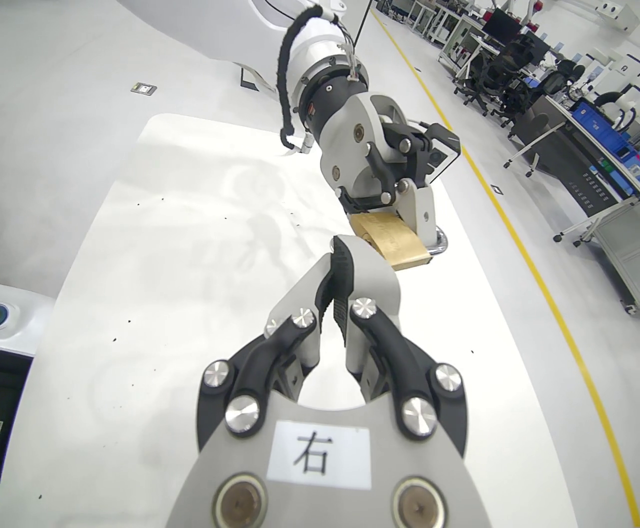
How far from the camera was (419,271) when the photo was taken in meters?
0.384

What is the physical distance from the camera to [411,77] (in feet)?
11.522

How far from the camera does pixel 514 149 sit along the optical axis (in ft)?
10.460

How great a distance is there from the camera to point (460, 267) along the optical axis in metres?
0.417

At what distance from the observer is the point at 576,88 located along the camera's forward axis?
2.883 m

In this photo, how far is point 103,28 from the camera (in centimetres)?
198.5

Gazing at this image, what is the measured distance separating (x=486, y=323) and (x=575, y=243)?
2.840m

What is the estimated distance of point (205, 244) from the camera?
1.005 ft

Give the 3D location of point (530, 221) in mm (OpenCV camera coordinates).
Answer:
(1909, -253, 2166)

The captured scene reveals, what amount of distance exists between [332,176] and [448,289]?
288 millimetres

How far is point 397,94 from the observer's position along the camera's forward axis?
2.955m

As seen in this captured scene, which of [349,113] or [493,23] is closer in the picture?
[349,113]

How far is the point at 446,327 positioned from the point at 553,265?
2.284 metres

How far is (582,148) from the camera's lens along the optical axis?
2.192 meters

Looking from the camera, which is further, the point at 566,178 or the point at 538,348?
the point at 566,178

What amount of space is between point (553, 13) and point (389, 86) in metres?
4.541

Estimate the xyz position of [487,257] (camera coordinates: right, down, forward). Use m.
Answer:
(1.157, 0.057, 1.683)

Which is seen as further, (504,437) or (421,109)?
(421,109)

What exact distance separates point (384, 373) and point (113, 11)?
4.179m

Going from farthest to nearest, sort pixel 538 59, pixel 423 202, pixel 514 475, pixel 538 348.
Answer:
pixel 538 59 → pixel 538 348 → pixel 514 475 → pixel 423 202

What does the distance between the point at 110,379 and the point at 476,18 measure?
6866 millimetres

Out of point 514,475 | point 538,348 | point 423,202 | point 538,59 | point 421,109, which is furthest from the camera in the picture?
point 538,59

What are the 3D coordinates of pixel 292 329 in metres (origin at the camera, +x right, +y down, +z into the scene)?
(-0.011, 0.027, 0.082)
